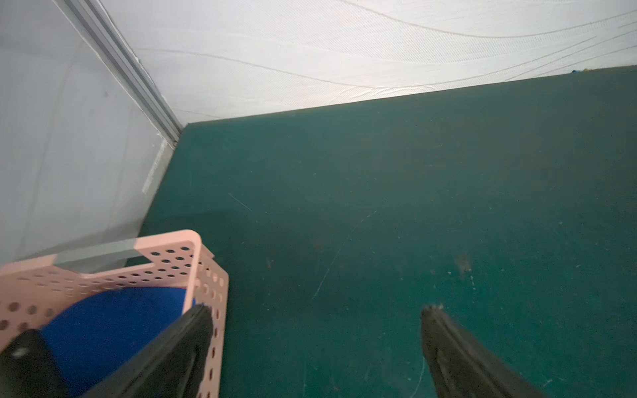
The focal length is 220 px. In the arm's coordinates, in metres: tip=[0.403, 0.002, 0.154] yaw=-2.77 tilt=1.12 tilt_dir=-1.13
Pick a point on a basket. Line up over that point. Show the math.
Basket: pixel (165, 255)
Going straight down, the gripper lands at: (335, 348)
Gap right in the picture ≈ -0.156 m
Gap up in the picture ≈ 0.066 m
Picture right, in the arm's axes = (cos(yaw), sin(yaw)) = (cos(-2.77), sin(-2.77)) = (-0.932, -0.363)
Picture up, in the arm's axes = (-sin(yaw), cos(yaw)) = (0.363, -0.932)
Move = gap right * picture right + gap up * picture up = -0.156 * (-0.932, -0.363) + 0.066 * (0.363, -0.932) = (0.169, -0.005) m
Target = tip + move = (0.403, 0.002) + (0.169, -0.005) = (0.572, -0.003) m
Distance to move = sqrt(0.169^2 + (-0.005)^2) = 0.169 m
Already lined up (within 0.02 m)? 0.169 >= 0.02, so no
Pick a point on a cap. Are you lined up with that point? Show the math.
Cap: pixel (114, 327)
Going straight down, the gripper lands at: (335, 348)
Gap right in the picture ≈ -0.223 m
Gap up in the picture ≈ 0.017 m
Picture right, in the arm's axes = (cos(yaw), sin(yaw)) = (cos(-2.77), sin(-2.77)) = (-0.932, -0.363)
Picture up, in the arm's axes = (-sin(yaw), cos(yaw)) = (0.363, -0.932)
Move = gap right * picture right + gap up * picture up = -0.223 * (-0.932, -0.363) + 0.017 * (0.363, -0.932) = (0.214, 0.065) m
Target = tip + move = (0.403, 0.002) + (0.214, 0.065) = (0.617, 0.067) m
Distance to move = sqrt(0.214^2 + 0.065^2) = 0.224 m
Lined up (within 0.02 m)? 0.224 >= 0.02, so no
